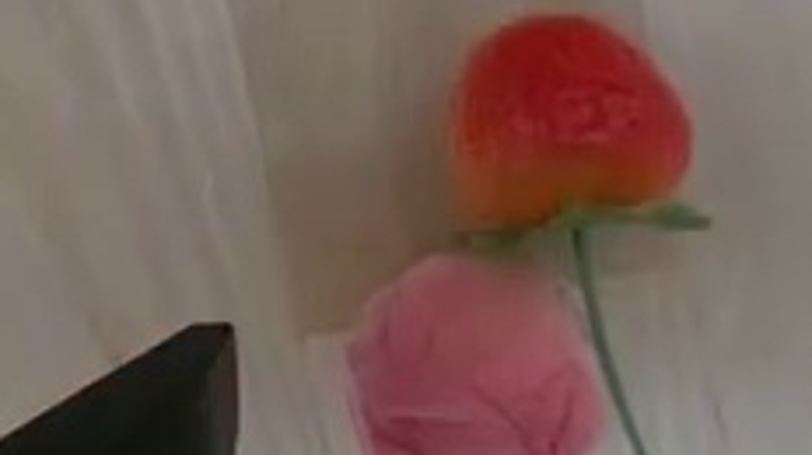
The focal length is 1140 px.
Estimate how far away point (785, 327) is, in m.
0.138
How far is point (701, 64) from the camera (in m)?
0.135
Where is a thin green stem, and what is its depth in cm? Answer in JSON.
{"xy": [582, 260], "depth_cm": 13.4}
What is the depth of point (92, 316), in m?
0.143
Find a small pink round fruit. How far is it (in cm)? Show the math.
Pixel: (467, 355)
Edges: (358, 434), (580, 331)
Size in the image = sqrt((580 - 358)^2 + (434 - 331)^2) = 245 px
True size: about 2.7 cm
Depth = focal length * true size / size in the image = 1140 * 2.7 / 245 = 12.6 cm
